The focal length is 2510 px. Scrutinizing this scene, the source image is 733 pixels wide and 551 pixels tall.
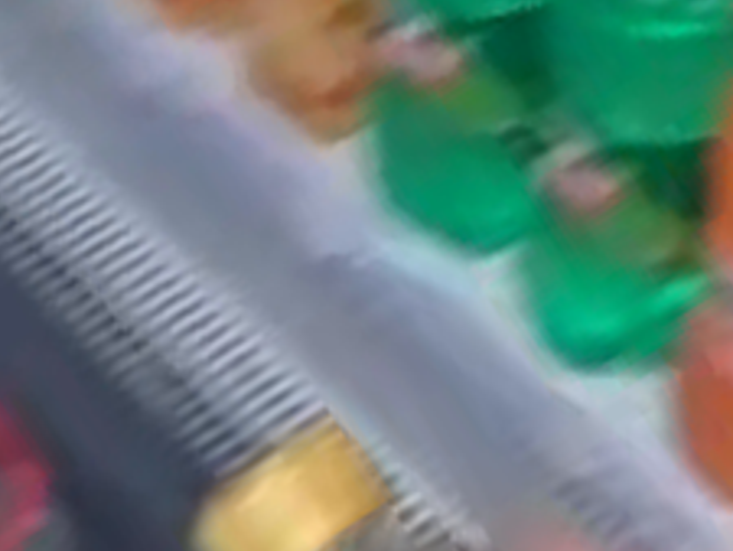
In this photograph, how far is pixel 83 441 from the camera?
1306mm

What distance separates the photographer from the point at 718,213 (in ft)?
3.54

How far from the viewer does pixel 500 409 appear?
1.25 m

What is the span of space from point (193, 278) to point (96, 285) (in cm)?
7.7

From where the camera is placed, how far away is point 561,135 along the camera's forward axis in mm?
1135

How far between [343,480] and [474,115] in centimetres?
76.5

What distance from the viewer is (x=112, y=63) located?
56.27 inches

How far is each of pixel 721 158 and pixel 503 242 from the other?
0.821 ft

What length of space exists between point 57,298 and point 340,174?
16.0cm

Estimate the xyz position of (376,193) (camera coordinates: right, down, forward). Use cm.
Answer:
(0.5, -4.3, 130.7)

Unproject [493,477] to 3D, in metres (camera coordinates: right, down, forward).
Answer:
(0.065, 0.103, 1.283)

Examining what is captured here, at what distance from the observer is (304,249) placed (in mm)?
1337

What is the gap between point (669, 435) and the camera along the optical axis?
1202mm

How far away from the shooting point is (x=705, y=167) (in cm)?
107.8

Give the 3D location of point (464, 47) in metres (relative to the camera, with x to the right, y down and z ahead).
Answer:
(0.045, -0.105, 1.156)

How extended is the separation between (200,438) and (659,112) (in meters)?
0.32

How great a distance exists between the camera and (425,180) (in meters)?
1.30

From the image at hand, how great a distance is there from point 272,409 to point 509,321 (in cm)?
14.1
